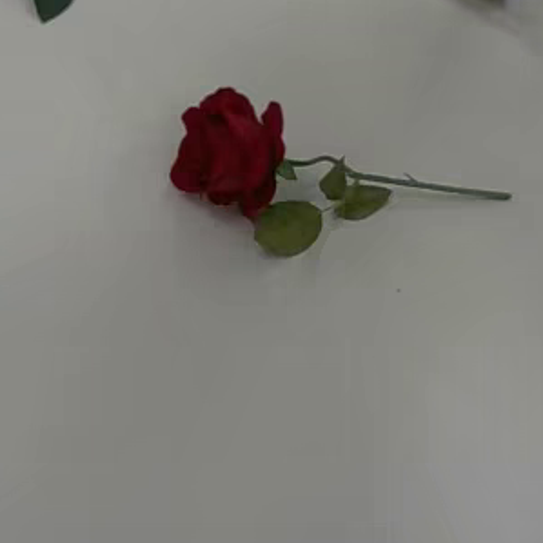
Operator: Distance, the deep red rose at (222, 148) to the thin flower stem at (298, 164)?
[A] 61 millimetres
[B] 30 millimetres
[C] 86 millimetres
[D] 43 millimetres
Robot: [C] 86 millimetres
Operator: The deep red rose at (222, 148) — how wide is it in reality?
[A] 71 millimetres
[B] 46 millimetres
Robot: [A] 71 millimetres
